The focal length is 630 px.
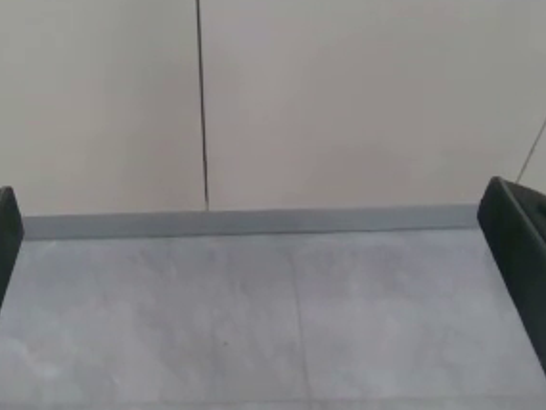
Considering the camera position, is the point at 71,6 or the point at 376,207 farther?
the point at 376,207

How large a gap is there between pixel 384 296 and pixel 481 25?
0.405 m

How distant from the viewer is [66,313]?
86.9cm

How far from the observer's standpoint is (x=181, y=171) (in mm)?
797

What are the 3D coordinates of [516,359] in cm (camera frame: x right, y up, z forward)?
(32.8, -21.0, 87.0)

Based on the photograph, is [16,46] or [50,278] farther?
[50,278]

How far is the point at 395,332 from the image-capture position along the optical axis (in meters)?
0.885

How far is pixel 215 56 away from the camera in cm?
67.6

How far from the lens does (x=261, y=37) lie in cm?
66.4

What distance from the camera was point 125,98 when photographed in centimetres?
70.4

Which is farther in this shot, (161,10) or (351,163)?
(351,163)

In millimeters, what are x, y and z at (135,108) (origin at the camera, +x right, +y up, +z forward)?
(-161, 112, 715)

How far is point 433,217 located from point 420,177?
16.4cm

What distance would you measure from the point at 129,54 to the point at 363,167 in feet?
1.090

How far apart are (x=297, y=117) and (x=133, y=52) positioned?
20.7cm

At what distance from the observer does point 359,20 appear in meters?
0.662

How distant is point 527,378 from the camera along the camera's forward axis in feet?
2.793

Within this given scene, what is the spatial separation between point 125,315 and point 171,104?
0.331 metres

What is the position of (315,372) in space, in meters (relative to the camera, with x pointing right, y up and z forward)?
(0.055, -0.225, 0.836)

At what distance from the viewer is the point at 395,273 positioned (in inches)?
37.54

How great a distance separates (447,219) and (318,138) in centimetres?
32.2
